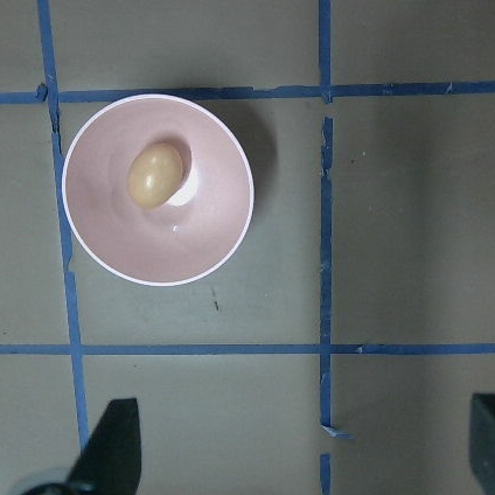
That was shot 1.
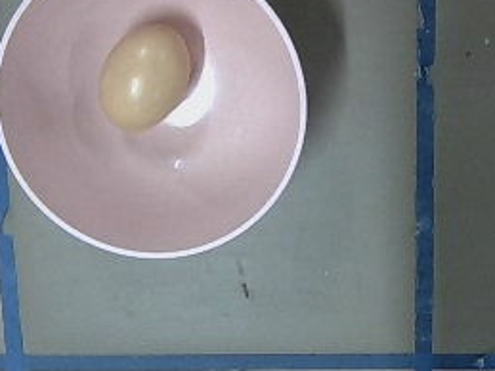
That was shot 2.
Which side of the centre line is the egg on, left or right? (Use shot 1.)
Left.
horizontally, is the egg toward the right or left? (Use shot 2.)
Left.
